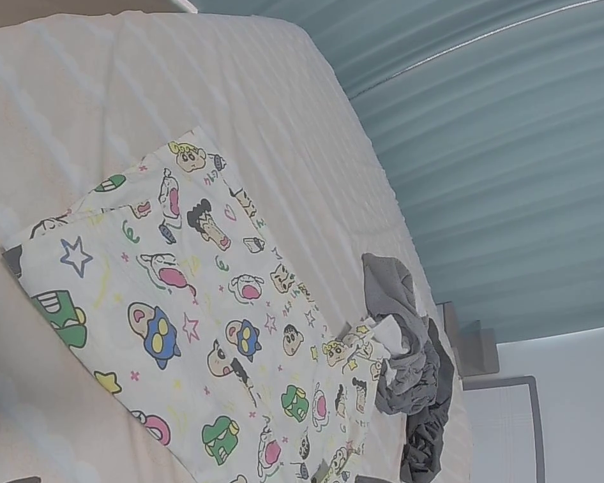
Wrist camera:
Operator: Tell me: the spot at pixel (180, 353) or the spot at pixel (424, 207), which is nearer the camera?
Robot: The spot at pixel (180, 353).
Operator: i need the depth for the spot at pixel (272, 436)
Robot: 31 cm.
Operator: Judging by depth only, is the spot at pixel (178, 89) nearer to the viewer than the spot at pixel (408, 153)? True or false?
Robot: True.
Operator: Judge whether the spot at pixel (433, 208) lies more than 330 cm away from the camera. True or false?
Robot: False.
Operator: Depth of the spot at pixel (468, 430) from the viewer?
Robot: 134 cm.
